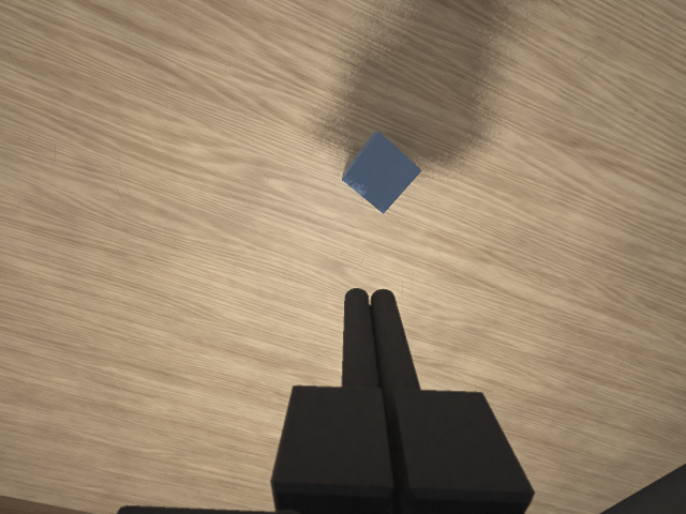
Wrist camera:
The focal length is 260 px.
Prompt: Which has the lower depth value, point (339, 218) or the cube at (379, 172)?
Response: cube at (379, 172)

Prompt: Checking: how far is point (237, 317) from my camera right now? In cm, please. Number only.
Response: 25.0

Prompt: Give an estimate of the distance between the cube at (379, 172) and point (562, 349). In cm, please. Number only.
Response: 25.7

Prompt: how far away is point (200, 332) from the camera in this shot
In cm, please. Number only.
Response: 25.9

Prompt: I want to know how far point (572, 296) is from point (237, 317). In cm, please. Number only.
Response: 30.3

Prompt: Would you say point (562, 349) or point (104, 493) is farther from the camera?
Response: point (104, 493)

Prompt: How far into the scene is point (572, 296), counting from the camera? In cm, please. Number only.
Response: 22.8

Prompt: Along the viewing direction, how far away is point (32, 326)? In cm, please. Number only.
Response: 26.2

